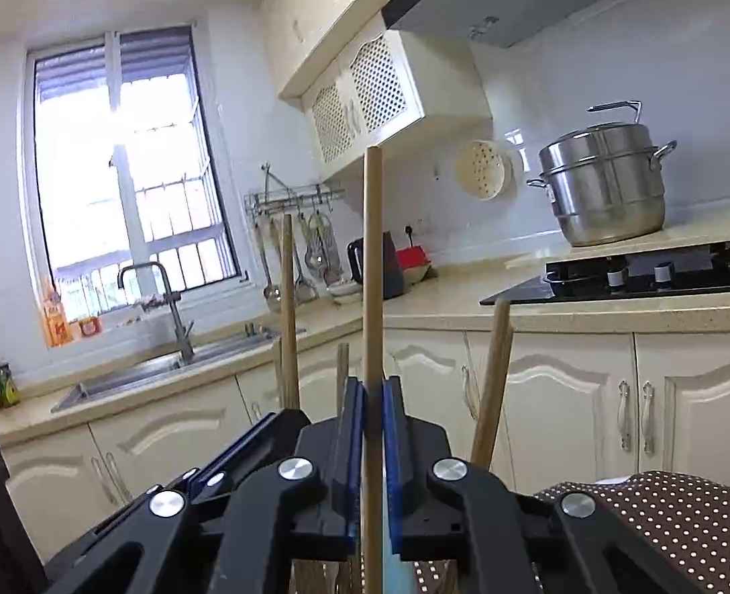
For this image, determine the depth of the kitchen counter at (673,307). -> 49.4cm
How far off is the spot at (325,125) from whoever took this picture? -> 167.7cm
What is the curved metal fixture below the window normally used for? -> It is a tap, used to run water into the sink.
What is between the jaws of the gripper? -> A thin wooden stick
Which object has the greater depth, the black hob at (673,273) or the steel pot at (606,186)? -> the steel pot
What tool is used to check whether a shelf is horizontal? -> A spirit level
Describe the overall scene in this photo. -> This is a bright kitchen with cream cabinets, a pale counter and a barred window above a sink. Utensils hang from a rack in the corner, and a large shiny pot stands behind the stove on the right. Dark gripper jaws and several upright wooden sticks are in the foreground.
